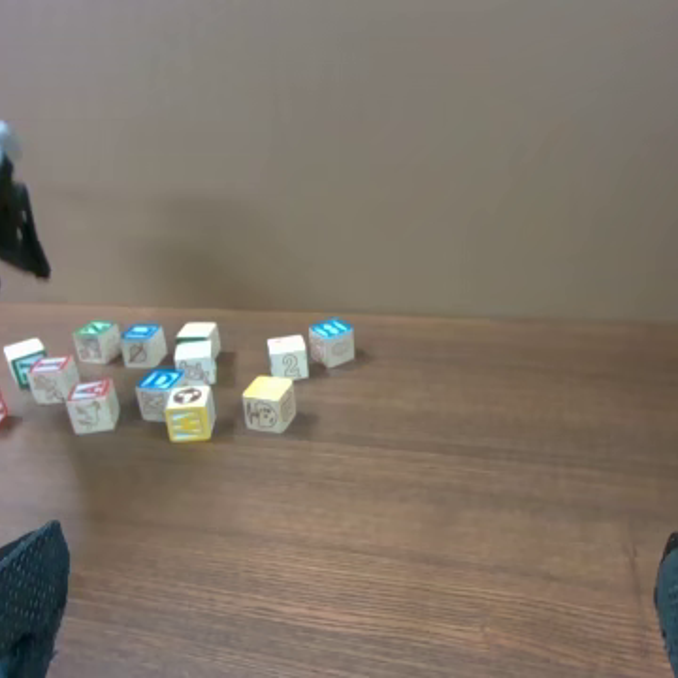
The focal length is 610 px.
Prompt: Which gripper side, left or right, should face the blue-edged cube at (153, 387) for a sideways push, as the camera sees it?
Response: left

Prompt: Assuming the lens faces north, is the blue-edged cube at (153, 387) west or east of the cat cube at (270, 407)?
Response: west

